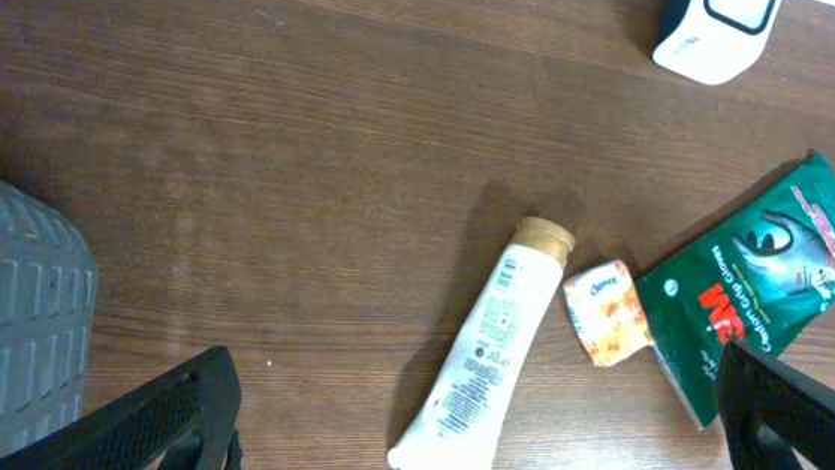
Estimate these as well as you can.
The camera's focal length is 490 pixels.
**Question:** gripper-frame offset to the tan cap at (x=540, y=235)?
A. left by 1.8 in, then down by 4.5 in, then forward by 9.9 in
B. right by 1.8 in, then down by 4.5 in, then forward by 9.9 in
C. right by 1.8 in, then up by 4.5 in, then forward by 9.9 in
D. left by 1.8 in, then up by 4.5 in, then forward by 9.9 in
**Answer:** B. right by 1.8 in, then down by 4.5 in, then forward by 9.9 in

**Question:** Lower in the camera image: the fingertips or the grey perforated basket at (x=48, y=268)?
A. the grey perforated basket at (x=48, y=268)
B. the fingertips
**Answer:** B. the fingertips

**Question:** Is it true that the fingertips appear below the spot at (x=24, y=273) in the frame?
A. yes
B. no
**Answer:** A. yes

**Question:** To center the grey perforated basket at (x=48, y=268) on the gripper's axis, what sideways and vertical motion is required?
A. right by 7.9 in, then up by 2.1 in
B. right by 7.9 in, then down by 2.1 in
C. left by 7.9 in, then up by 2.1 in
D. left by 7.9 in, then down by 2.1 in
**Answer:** D. left by 7.9 in, then down by 2.1 in

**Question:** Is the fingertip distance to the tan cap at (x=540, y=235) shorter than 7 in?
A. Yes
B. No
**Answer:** B. No

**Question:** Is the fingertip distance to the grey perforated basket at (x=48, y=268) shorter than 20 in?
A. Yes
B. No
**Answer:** A. Yes

